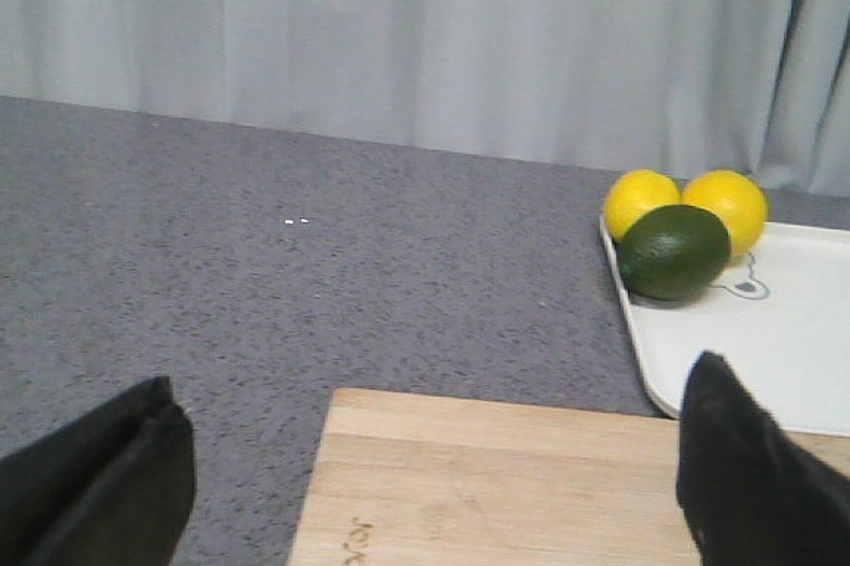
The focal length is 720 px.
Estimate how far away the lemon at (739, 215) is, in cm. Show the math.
Real size ≈ 6.6 cm
Endpoints: (704, 175), (759, 238)
Size in the image = √((759 - 704)² + (238 - 175)²) = 84 px
Distance = focal length × real size / size in the image = 720 × 6.6 / 84 = 56.6 cm
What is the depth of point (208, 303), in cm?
46.2
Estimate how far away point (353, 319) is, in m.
0.464
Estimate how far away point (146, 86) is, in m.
0.693
